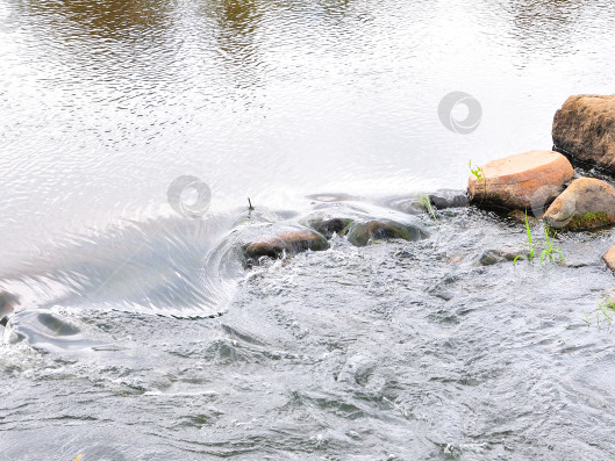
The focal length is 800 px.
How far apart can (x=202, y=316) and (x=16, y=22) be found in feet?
23.0

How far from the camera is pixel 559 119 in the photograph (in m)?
6.76

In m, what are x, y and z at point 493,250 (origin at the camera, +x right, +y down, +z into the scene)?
(1.22, 0.13, 5.20)

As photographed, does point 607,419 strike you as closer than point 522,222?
Yes

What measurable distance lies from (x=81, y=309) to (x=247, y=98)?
384 centimetres

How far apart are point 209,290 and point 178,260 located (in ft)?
1.61

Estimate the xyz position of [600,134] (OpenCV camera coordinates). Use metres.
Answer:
(2.40, -0.79, 6.43)

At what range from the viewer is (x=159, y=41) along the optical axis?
957 cm

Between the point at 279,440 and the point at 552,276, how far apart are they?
2243 millimetres

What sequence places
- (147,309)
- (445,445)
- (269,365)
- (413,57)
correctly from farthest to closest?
1. (413,57)
2. (147,309)
3. (269,365)
4. (445,445)

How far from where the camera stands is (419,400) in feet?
11.9

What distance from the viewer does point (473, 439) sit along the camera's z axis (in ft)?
11.0

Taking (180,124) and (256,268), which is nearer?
(256,268)

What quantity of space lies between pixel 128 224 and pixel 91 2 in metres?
6.44

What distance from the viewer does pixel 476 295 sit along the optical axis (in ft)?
15.2

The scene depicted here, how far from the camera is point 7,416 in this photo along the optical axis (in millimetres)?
3617

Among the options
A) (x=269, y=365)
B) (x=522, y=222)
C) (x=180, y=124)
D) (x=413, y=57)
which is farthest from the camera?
(x=413, y=57)

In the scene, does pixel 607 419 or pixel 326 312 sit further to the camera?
pixel 326 312

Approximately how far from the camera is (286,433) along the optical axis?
11.3ft

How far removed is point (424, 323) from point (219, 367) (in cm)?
114

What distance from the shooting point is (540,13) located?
10.7 m

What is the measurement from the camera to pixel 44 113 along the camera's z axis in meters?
7.54

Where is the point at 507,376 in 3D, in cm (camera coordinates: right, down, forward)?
(96, 70, 380)
